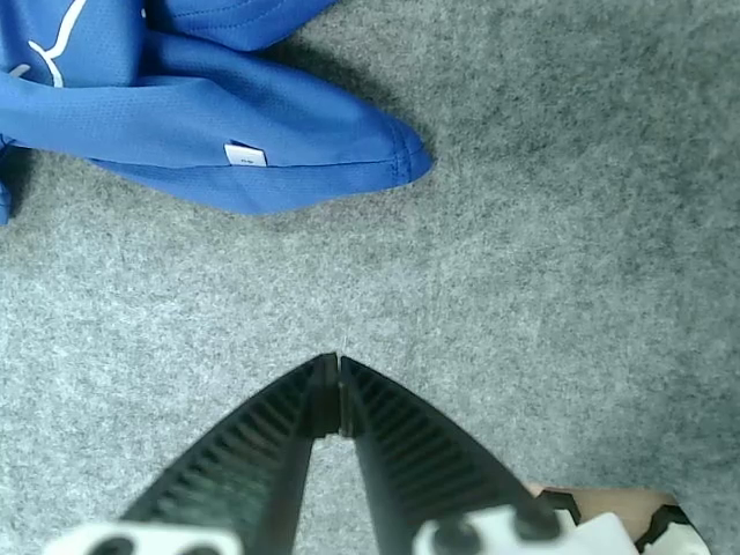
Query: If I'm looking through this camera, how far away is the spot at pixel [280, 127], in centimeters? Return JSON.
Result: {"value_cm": 18.7}
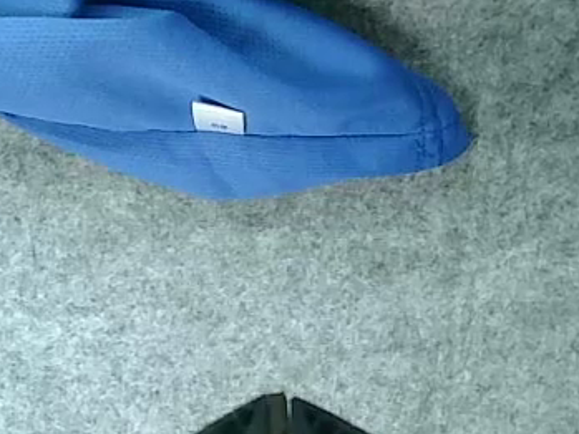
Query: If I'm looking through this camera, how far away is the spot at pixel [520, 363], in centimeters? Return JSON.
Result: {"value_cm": 23.0}
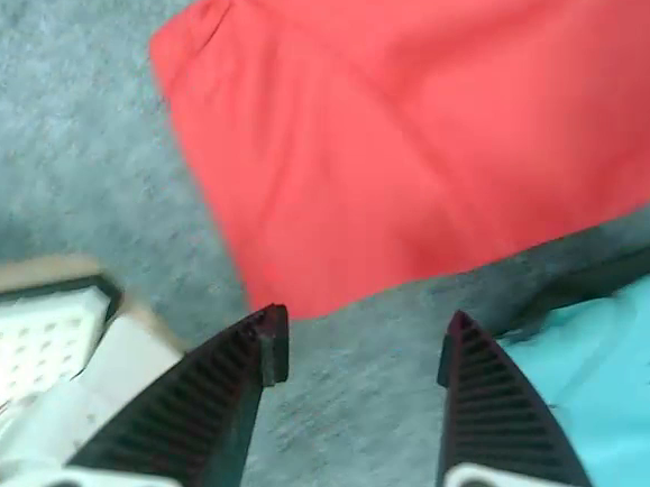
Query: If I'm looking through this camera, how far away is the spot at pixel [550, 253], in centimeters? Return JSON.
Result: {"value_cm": 22.8}
